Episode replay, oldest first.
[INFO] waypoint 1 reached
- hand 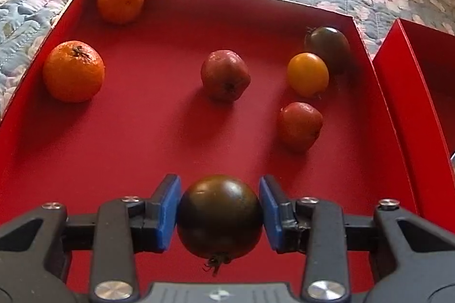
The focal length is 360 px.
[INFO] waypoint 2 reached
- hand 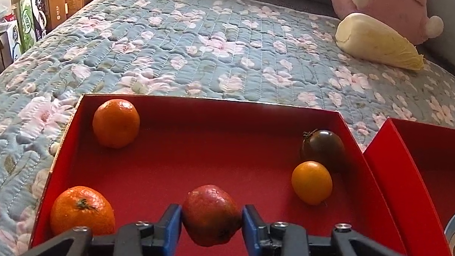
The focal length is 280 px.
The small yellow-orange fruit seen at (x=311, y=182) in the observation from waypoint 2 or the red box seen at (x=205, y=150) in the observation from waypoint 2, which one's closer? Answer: the small yellow-orange fruit
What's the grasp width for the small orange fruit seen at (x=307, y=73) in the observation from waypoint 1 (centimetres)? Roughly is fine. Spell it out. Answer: three centimetres
